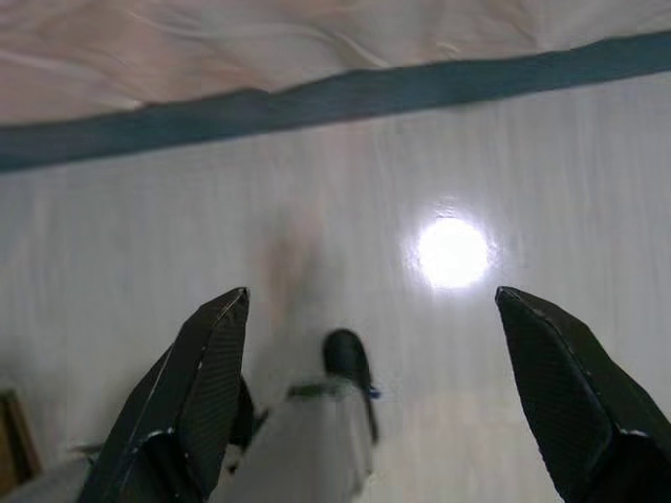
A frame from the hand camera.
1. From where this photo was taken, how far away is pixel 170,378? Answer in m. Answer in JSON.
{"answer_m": 0.077}
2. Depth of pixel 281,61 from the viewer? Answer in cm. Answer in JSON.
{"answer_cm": 45.4}
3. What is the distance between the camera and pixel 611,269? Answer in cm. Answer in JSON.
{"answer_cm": 62.3}
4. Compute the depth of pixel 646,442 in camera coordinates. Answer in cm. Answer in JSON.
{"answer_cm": 6.6}
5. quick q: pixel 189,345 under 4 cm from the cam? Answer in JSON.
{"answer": false}
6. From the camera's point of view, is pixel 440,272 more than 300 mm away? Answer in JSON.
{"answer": true}
